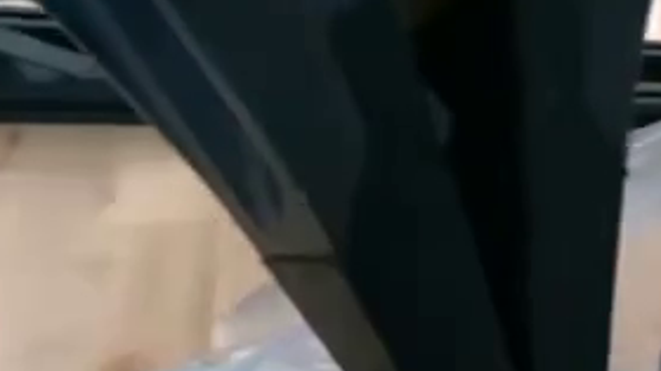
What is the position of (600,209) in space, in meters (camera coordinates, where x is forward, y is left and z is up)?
(0.068, -0.025, -0.002)

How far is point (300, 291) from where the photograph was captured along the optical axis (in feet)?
0.24

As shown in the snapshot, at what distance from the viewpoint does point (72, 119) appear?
0.41m

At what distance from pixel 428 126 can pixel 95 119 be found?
1.211 feet

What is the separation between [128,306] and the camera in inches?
12.79

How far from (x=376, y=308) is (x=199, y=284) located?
0.914ft

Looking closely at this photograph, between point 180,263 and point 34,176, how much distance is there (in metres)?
0.09

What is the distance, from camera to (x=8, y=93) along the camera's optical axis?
15.69 inches

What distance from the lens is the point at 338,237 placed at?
62 millimetres

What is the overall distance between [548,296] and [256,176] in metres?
0.03

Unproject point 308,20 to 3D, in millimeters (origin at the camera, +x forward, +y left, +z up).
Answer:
(59, 1, 12)

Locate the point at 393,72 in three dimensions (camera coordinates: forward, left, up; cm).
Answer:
(6.1, -0.5, 0.9)

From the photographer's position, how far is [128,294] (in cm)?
32.9

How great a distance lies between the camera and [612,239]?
0.07 meters

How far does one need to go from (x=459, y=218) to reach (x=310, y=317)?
19 mm

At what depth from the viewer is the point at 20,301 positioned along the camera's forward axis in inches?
12.82

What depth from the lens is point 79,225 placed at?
1.175ft
